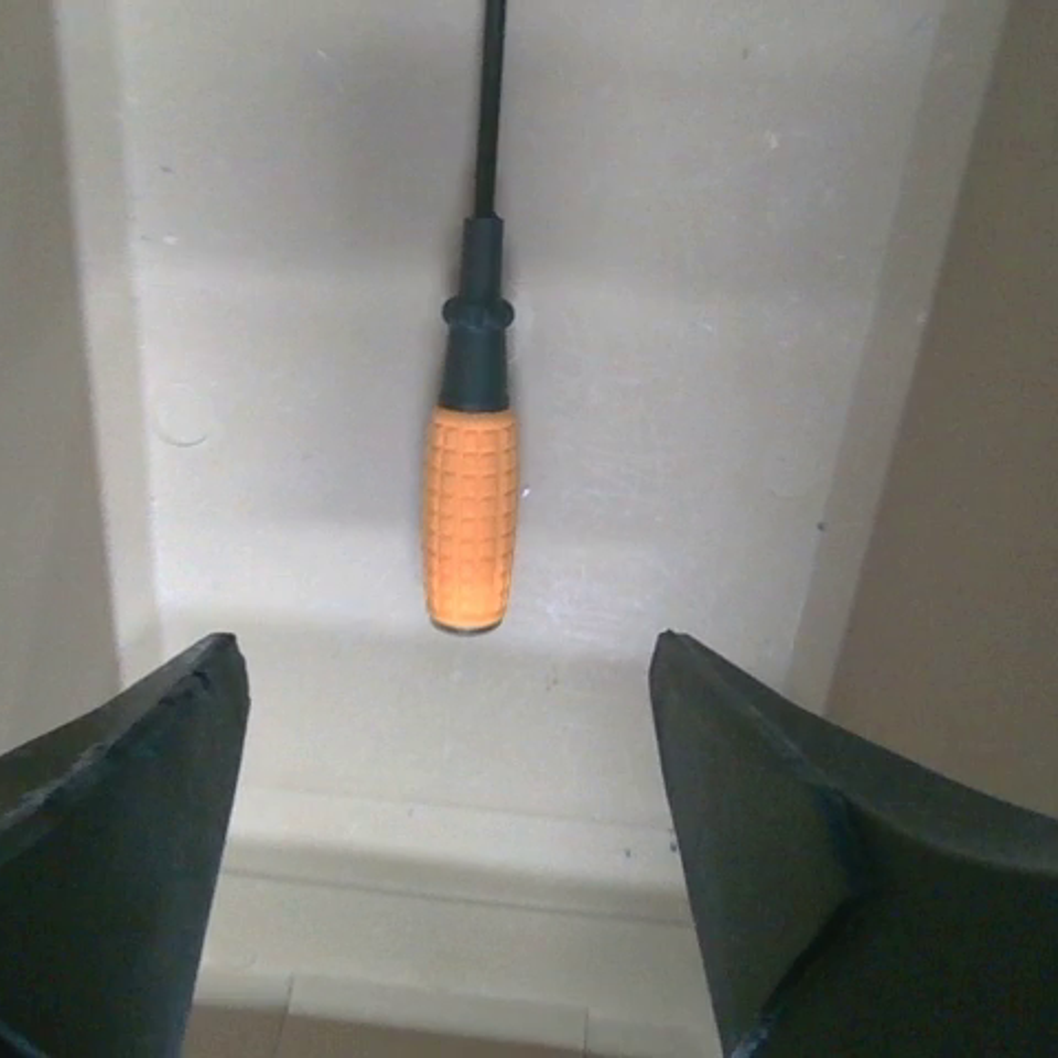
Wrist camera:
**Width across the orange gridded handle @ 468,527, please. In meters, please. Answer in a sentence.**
The real width of the orange gridded handle @ 468,527 is roughly 0.022 meters.

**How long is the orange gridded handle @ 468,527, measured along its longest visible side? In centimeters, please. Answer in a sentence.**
The real-world length of the orange gridded handle @ 468,527 comes to approximately 5.5 centimeters.

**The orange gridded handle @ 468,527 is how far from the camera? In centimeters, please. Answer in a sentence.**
The orange gridded handle @ 468,527 has a depth from the camera of 22.7 centimeters.

